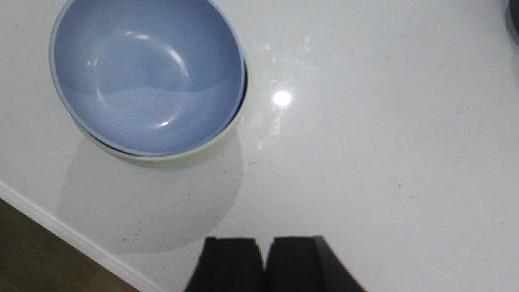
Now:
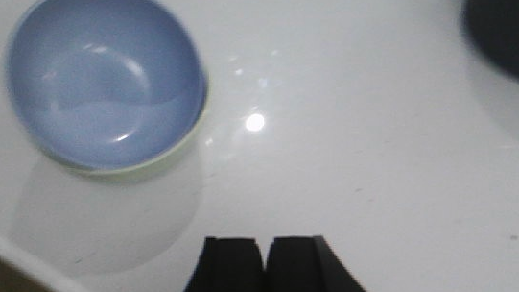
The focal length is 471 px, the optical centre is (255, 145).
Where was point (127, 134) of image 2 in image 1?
[167, 121]
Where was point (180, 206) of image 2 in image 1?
[217, 193]
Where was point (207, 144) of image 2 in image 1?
[247, 132]
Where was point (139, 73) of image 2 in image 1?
[179, 61]
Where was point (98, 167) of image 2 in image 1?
[141, 153]
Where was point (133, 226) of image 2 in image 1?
[171, 211]
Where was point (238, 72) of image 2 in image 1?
[275, 61]
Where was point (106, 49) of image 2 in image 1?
[147, 36]
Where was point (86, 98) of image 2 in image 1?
[128, 84]
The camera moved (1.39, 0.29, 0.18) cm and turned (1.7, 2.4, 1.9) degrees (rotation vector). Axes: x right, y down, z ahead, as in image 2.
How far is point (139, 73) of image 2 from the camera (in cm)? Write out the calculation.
In image 1: (179, 61)
Lens distortion: small
Corrected for the turn = (179, 61) rotated by (-1.7, -2.4, -1.9) degrees = (156, 78)
Shift in x = 156 − 139 = 17 px
Pixels from centre = 156 − 255 = -99 px
Depth = (focal length × move right − pixels from centre × move ahead) / shift = (471 × 1.39 − (-99) × 0.18) / 17 = (654.69 − (-17.82)) / 17 = 672.51 / 17 = 39.6 cm
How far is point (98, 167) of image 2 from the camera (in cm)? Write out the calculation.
In image 1: (141, 153)
Lens distortion: small
Corrected for the turn = (141, 153) rotated by (-1.7, -2.4, -1.9) degrees = (120, 171)
Shift in x = 120 − 98 = 22 px
Pixels from centre = 120 − 255 = -135 px
Depth = (focal length × move right − pixels from centre × move ahead) / shift = (471 × 1.39 − (-135) × 0.18) / 22 = (654.69 − (-24.3)) / 22 = 678.99 / 22 = 30.9 cm
